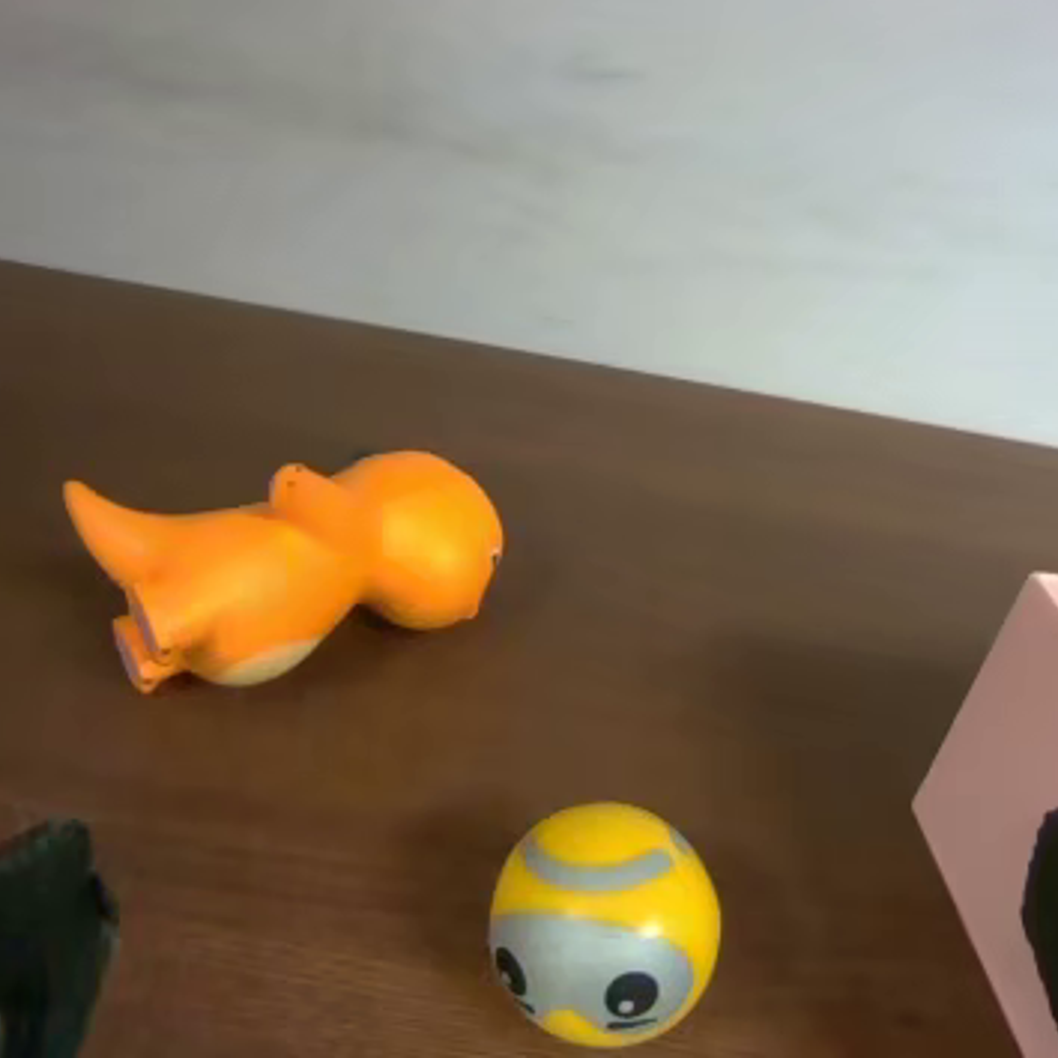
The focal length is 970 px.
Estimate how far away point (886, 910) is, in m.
0.300
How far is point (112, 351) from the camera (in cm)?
53.8
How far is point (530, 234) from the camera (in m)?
0.592
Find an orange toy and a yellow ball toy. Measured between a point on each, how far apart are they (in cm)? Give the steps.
Orange toy: pixel (246, 578), depth ≈ 30.6 cm
Yellow ball toy: pixel (605, 922), depth ≈ 22.5 cm
Difference across the image ≈ 13.4 cm
Depth difference = 30.6 − 22.5 = 8.1 cm
Total distance = √(difference across the image² + depth difference²) = √(13.4² + 8.1²) = 15.7 cm
